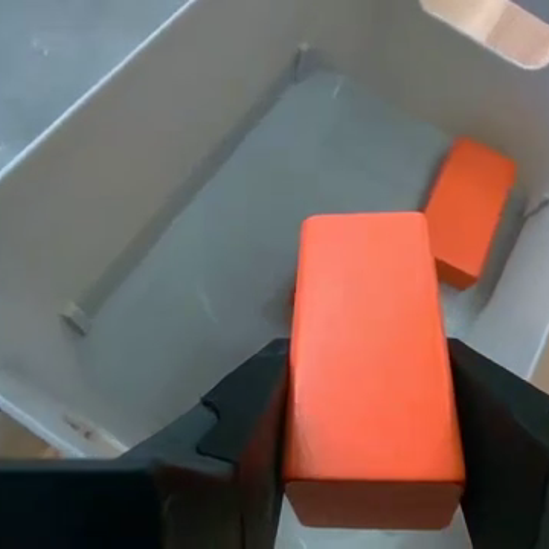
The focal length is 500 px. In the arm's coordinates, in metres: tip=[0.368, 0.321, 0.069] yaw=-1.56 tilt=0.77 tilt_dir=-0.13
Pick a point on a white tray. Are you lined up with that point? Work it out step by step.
White tray: at (14, 243)
Going straight down, the gripper lands at: (367, 365)
Error right in the image ≈ -0.086 m
Error up in the image ≈ 0.031 m
Image right, in the arm's axes = (cos(yaw), sin(yaw)) = (cos(-1.56), sin(-1.56)) = (0.011, -1.000)
Image up, in the arm's axes = (-sin(yaw), cos(yaw)) = (1.000, 0.011)
Move = error right * image right + error up * image up = -0.086 * (0.011, -1.000) + 0.031 * (1.000, 0.011) = (0.030, 0.086) m
Target = tip + move = (0.368, 0.321) + (0.030, 0.086) = (0.398, 0.407) m
Length of the move = sqrt(0.030^2 + 0.086^2) = 0.091 m
Lined up (within 0.02 m)? 0.091 >= 0.02, so no
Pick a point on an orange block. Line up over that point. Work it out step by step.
Orange block: at (372, 359)
Going straight down, the gripper lands at: (367, 365)
Error right in the image ≈ -0.002 m
Error up in the image ≈ -0.003 m
Image right, in the arm's axes = (cos(yaw), sin(yaw)) = (cos(-1.56), sin(-1.56)) = (0.011, -1.000)
Image up, in the arm's axes = (-sin(yaw), cos(yaw)) = (1.000, 0.011)
Move = error right * image right + error up * image up = -0.002 * (0.011, -1.000) + (-0.003) * (1.000, 0.011) = (-0.003, 0.002) m
Target = tip + move = (0.368, 0.321) + (-0.003, 0.002) = (0.365, 0.323) m
Length of the move = sqrt((-0.003)^2 + 0.002^2) = 0.004 m
Lined up before the move (within 0.02 m)? 0.004 < 0.02, so yes
